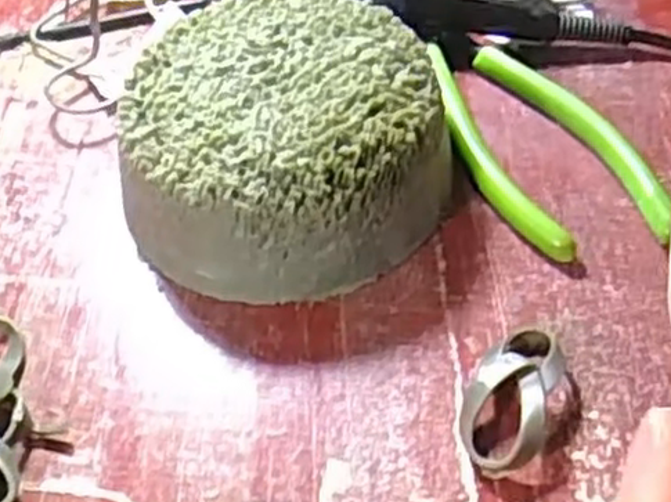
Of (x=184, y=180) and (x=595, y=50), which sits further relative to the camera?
(x=595, y=50)

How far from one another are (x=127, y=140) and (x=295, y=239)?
0.062m

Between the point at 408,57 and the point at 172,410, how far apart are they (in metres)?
0.130

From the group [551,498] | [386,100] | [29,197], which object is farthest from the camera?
[29,197]

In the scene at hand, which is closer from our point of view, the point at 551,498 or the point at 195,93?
the point at 551,498

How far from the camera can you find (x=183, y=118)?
0.289m

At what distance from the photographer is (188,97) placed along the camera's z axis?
293 mm

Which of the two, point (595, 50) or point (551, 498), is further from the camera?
point (595, 50)

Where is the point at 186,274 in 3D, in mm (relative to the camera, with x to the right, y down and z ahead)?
(-47, 7, 296)

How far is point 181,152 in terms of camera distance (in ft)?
0.919

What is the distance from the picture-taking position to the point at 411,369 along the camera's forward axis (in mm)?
280

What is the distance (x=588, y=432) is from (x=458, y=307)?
0.168 feet

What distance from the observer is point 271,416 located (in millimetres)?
272

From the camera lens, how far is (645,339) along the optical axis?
28.5cm

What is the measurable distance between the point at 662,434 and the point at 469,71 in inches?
9.83

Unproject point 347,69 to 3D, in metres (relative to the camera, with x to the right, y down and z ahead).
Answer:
(0.004, -0.057, 0.294)

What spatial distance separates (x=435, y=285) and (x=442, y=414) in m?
0.044

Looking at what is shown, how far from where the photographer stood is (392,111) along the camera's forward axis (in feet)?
0.931

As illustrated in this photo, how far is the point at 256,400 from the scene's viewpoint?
0.905 ft

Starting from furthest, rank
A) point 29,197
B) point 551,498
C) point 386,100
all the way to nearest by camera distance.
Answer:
1. point 29,197
2. point 386,100
3. point 551,498

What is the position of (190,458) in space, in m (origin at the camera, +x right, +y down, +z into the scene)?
(-0.040, 0.056, 0.266)

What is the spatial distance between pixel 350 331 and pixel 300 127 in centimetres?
6.3

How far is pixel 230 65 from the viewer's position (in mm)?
297
